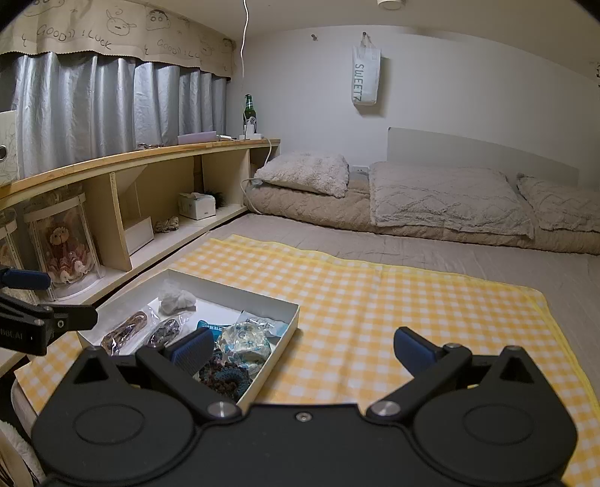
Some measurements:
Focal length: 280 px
depth to the point at (x=333, y=330): 20 in.
the point at (x=300, y=239) vs the point at (x=311, y=73) nearer: The point at (x=300, y=239).
measured depth of the point at (x=352, y=231): 40 in.
viewer distance to the point at (x=289, y=360): 17 in.
the point at (x=219, y=165) z distance from camera: 45 in.
straight-line distance the point at (x=289, y=360) to the point at (x=219, y=165): 39 in.
depth reading for the point at (x=249, y=178): 45 in.
dist the point at (x=311, y=73) to the point at (x=249, y=178): 26 in.
